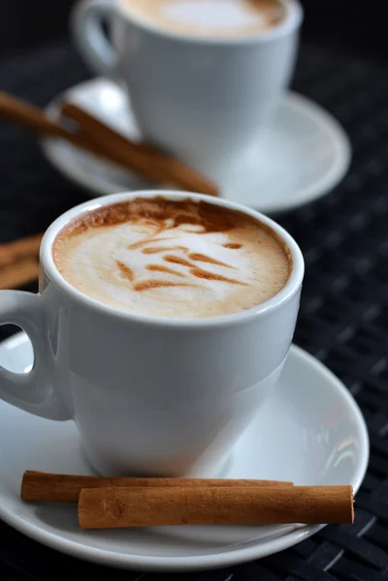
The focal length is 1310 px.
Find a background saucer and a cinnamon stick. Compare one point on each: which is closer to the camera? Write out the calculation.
Background saucer: at (248, 182), depth ≈ 65.5 cm
Cinnamon stick: at (214, 505), depth ≈ 39.4 cm
Comparison: 39.4 < 65.5
Closer: cinnamon stick
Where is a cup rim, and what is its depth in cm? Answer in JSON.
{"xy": [172, 321], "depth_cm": 37.7}
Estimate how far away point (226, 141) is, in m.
0.648
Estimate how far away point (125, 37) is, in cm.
62.1
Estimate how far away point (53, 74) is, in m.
0.752
